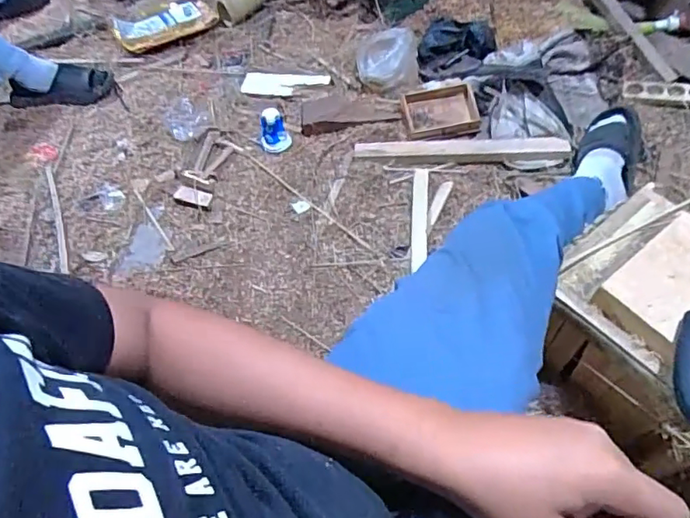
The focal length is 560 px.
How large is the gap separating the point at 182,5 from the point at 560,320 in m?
1.342

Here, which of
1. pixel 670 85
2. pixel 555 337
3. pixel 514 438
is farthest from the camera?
pixel 670 85

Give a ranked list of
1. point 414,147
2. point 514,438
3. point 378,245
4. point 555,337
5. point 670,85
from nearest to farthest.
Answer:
point 514,438 → point 555,337 → point 378,245 → point 414,147 → point 670,85

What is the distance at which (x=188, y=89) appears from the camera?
1407mm

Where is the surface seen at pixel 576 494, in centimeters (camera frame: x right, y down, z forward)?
(12.6, 12.8, 30.6)

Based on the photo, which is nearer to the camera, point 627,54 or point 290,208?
point 290,208

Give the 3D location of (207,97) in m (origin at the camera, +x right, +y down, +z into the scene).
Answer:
(-0.344, -0.404, 1.385)

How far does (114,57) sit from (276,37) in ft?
1.422

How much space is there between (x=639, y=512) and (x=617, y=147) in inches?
37.29

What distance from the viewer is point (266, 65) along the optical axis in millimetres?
1478

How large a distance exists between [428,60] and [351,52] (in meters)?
0.194

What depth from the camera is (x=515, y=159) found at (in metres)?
1.216

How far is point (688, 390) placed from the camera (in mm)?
619

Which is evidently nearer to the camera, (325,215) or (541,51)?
(325,215)

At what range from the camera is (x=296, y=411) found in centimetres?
35.7

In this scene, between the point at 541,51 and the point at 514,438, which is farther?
the point at 541,51

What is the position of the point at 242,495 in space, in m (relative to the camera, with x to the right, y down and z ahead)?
(-0.048, 0.110, 0.258)

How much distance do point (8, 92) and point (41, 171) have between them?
0.326 metres

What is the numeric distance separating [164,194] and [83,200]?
0.169 metres

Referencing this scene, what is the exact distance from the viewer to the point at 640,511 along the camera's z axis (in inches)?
11.98

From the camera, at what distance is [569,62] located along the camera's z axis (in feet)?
4.344

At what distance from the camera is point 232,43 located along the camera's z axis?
1.533 meters

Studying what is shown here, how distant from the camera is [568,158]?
118.4 cm
